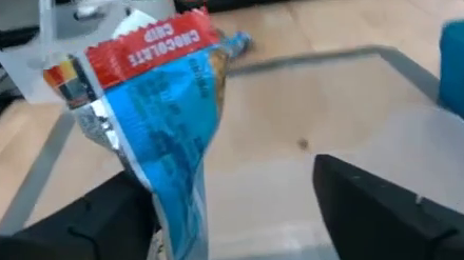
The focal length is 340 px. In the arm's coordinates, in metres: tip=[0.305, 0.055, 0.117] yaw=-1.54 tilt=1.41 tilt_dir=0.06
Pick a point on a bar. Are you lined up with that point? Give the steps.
Bar: pixel (167, 118)
Going straight down, the gripper lands at: (239, 166)
Gap right in the picture ≈ -0.014 m
Gap up in the picture ≈ -0.016 m (as if seen from straight overhead; perspective puts the point's pixel above the landing spot)
Picture right, in the arm's axes = (cos(yaw), sin(yaw)) = (cos(-1.54), sin(-1.54)) = (0.031, -1.000)
Picture up, in the arm's axes = (-sin(yaw), cos(yaw)) = (1.000, 0.031)
Move = gap right × picture right + gap up × picture up = -0.014 × (0.031, -1.000) + (-0.016) × (1.000, 0.031) = (-0.016, 0.014) m
New position = tip + move = (0.305, 0.055) + (-0.016, 0.014) = (0.289, 0.069) m
Distance to move = √((-0.016)² + 0.014²) = 0.021 m
Lined up (within 0.02 m)? 0.021 ≥ 0.02, so no
